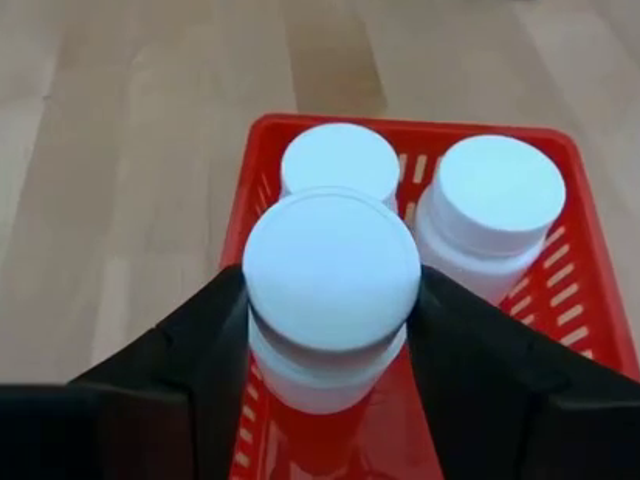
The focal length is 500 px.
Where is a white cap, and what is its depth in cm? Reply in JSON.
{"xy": [330, 256], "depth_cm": 10.6}
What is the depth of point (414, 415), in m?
0.180
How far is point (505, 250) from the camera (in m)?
0.149
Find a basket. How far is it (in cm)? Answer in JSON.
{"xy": [564, 301], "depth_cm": 15.2}
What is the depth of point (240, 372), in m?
0.088
